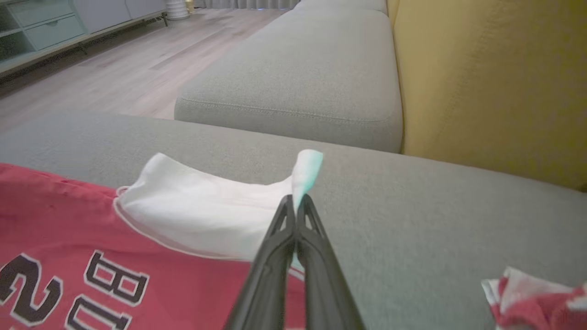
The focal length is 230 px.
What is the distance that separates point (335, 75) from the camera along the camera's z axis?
544 mm

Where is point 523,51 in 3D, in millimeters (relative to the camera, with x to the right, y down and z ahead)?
(288, -166, 267)

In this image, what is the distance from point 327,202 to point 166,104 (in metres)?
1.308

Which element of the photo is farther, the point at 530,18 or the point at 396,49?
the point at 396,49

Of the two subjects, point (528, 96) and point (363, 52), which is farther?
point (363, 52)

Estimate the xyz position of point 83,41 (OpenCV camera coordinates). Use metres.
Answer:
(-1.819, -1.230, 1.853)

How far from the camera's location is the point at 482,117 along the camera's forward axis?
13.27 inches

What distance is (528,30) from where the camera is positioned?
253 millimetres

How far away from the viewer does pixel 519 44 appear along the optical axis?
26.5 cm

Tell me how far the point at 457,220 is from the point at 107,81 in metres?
2.032

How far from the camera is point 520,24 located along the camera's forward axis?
25.4 cm

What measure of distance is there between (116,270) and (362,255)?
0.220m

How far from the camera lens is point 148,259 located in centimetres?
20.0

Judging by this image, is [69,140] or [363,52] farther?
[363,52]

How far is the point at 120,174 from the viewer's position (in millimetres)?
287

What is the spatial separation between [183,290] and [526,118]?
0.483 metres

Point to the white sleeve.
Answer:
[206, 211]

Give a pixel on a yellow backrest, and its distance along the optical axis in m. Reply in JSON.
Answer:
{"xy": [490, 78], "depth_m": 0.302}

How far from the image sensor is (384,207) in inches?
9.69
